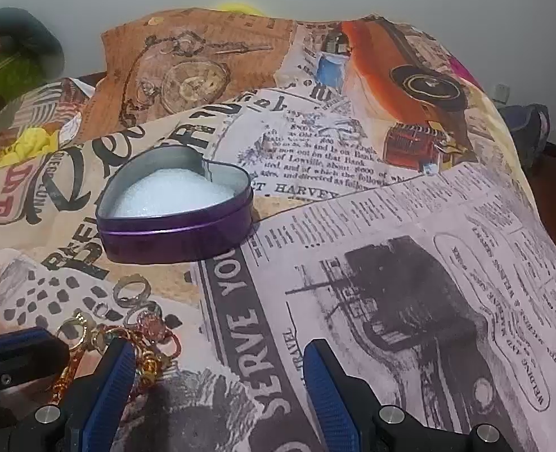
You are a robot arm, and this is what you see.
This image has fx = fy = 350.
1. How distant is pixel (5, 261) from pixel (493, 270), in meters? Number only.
0.343
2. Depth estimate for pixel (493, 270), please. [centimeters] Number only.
19.3
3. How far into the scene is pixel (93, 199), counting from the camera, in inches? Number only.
10.3
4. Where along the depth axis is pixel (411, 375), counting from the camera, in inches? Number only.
5.3
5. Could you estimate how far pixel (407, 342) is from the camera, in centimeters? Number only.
15.5
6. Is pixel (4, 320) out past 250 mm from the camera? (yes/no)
No.
